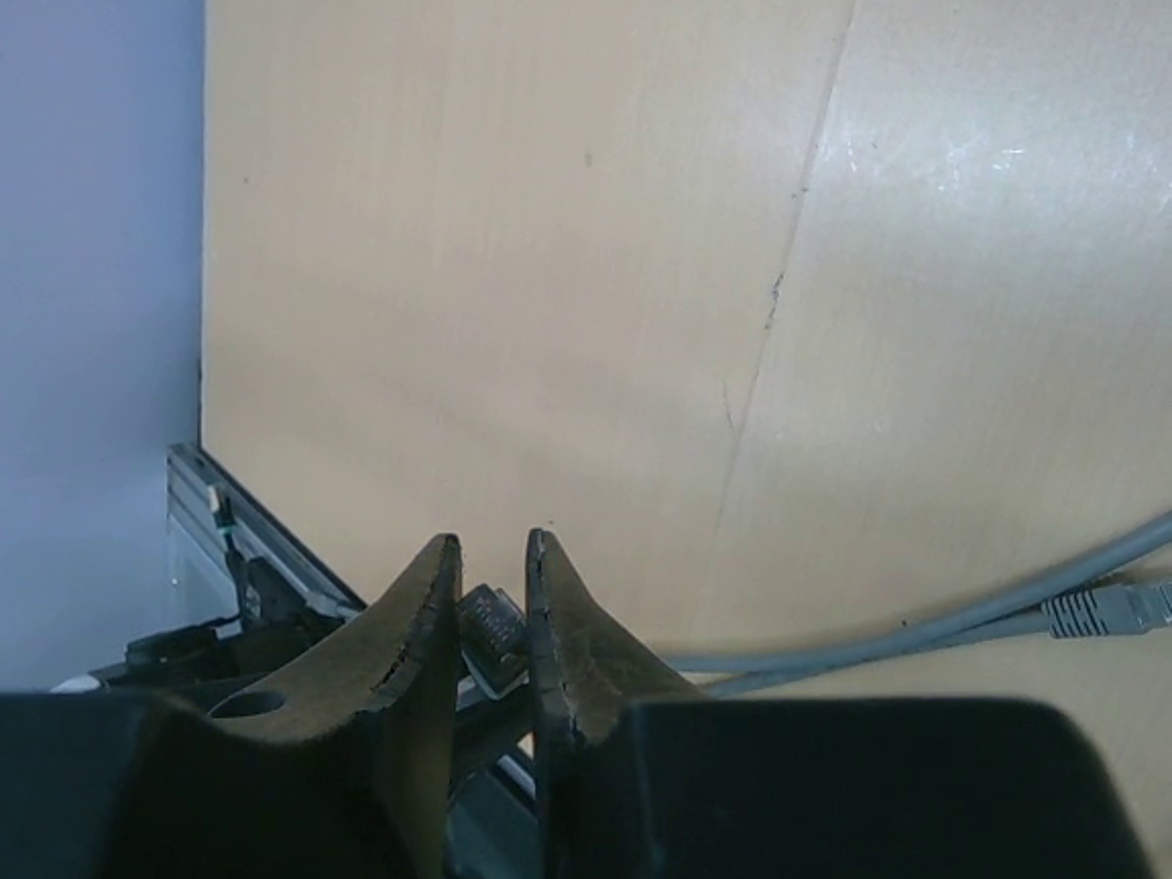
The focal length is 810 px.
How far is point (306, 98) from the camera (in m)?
0.490
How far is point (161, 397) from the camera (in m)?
0.726
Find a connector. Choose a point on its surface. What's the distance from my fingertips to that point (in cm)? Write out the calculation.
Where the fingertips would meet: pixel (496, 551), depth: about 14.9 cm
Connector: pixel (1120, 609), depth: about 20.2 cm
Ahead = object depth - fingertip depth = 20.2 - 14.9 = 5.3 cm
Right of the fingertips: about 15.7 cm
Down from the fingertips: about 2.2 cm
Total distance = sqrt(ahead^2 + right^2 + down^2) = sqrt(5.3^2 + 15.7^2 + 2.2^2) = 16.7 cm
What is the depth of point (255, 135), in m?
0.548
